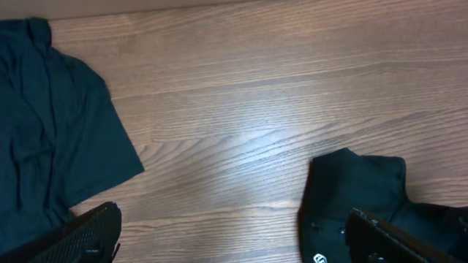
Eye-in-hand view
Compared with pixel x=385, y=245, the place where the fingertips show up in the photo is higher.
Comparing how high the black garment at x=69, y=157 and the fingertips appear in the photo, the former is higher.
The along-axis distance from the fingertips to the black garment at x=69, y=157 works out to 25.8 cm.
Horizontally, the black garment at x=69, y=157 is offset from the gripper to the left.
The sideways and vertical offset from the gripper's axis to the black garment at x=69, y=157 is 27.3 cm to the left and 13.6 cm down.
